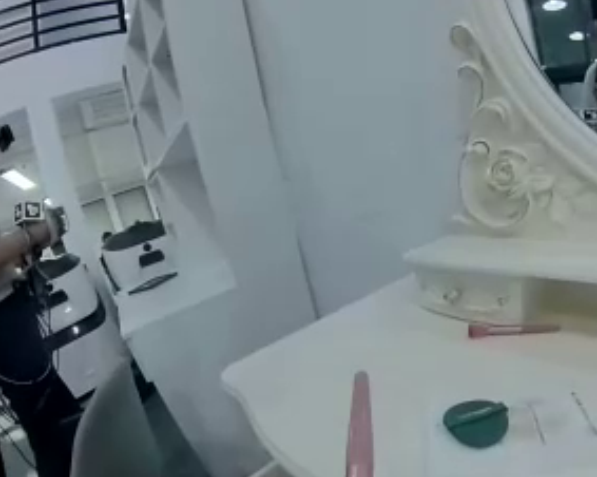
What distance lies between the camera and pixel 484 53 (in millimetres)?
396

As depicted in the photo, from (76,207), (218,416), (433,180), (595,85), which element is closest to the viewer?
(595,85)

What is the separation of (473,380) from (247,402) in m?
0.259

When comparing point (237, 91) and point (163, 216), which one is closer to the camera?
point (237, 91)

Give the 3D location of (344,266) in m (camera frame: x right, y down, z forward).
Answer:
(0.132, 0.080, 0.915)

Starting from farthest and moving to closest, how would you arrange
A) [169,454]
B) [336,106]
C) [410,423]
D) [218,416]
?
[169,454] > [218,416] > [336,106] > [410,423]

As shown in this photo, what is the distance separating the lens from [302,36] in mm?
825

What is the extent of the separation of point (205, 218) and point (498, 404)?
1526 mm

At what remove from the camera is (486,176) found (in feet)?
1.417

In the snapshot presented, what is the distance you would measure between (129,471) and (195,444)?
51.0 centimetres

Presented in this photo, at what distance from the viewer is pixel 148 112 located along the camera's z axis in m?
1.483

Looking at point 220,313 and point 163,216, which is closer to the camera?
point 220,313

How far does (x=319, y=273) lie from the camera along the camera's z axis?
3.437 ft

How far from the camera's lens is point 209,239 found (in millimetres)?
1586

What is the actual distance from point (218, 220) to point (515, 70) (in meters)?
0.807

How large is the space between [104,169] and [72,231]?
4.159ft

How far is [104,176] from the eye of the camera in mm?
3525

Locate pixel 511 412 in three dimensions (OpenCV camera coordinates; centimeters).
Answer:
(18.2, 14.2, 20.4)

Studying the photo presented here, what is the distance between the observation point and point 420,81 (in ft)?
1.848

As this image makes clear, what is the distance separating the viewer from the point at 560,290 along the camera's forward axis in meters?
0.334

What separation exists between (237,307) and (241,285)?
66 millimetres

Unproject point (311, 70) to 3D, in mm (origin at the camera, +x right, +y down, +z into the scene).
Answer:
(22, -436, 831)

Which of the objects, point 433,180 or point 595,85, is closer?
point 595,85
